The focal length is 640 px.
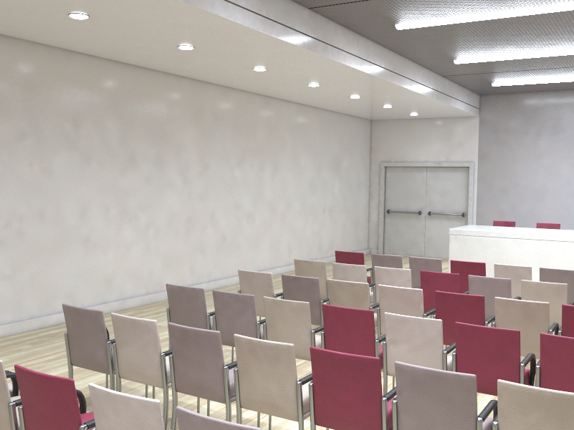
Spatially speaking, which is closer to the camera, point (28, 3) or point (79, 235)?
point (28, 3)

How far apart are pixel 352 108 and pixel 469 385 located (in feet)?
36.4

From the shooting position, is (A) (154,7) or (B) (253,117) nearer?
(A) (154,7)

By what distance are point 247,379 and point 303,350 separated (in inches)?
51.2

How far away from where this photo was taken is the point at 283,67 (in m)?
9.05

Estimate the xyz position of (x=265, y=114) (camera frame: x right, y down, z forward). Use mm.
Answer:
(-414, -1928, 12177)

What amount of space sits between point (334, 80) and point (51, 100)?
14.5ft

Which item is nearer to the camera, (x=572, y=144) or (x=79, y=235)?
(x=79, y=235)

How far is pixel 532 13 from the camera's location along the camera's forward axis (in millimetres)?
7733

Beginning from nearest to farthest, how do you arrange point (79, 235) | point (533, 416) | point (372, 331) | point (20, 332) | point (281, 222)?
point (533, 416) < point (372, 331) < point (20, 332) < point (79, 235) < point (281, 222)

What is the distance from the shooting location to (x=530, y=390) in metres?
3.19

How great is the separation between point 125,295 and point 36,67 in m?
3.40

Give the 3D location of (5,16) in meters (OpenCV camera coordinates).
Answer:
(-2.85, -2.02, 6.33)

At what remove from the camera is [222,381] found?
4245 millimetres

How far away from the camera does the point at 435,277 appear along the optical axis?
7.21 m

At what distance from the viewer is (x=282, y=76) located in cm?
987

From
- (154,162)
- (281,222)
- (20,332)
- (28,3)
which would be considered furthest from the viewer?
(281,222)

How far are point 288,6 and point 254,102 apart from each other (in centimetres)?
451

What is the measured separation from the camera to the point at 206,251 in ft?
35.3

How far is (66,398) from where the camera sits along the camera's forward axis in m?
3.15

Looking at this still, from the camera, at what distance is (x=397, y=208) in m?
16.5

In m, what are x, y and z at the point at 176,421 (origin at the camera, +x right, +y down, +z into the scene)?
(-0.86, 1.61, 4.93)

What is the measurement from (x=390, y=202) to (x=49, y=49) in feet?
34.7
